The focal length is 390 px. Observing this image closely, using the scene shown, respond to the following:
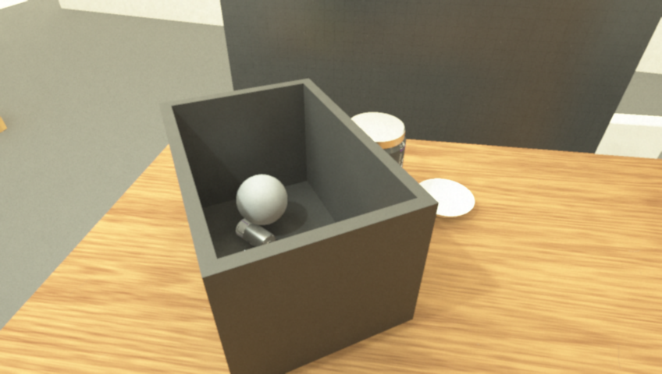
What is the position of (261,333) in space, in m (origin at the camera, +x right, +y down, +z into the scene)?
(-0.060, 0.126, 0.337)

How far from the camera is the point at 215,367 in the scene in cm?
39.6

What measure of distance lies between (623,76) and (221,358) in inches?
40.17

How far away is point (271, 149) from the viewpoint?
1.903 ft

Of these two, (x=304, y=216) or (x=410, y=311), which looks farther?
(x=304, y=216)

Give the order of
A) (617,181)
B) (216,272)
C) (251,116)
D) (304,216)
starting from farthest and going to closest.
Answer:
(617,181), (304,216), (251,116), (216,272)

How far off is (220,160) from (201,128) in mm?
57

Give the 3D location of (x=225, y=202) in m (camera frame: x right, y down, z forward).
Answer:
(-0.160, 0.023, 0.598)

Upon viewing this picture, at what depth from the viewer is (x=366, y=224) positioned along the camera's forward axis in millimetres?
317

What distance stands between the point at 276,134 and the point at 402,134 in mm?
181

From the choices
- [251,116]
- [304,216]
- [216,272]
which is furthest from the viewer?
[304,216]

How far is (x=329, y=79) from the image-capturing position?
100.5 cm

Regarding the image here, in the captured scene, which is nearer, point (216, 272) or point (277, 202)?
point (216, 272)

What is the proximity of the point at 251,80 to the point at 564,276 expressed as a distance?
0.838m

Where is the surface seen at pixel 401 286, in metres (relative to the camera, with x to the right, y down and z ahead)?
(0.070, 0.099, 0.391)

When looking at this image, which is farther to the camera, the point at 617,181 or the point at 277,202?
the point at 617,181

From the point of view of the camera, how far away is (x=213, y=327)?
43.2 centimetres

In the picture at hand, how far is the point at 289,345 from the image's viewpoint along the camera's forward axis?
0.366 meters

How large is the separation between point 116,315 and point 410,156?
508 mm

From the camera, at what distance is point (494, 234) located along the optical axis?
55.0cm

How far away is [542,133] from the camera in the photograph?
1013 mm

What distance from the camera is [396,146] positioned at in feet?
1.685

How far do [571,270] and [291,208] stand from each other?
0.382 meters
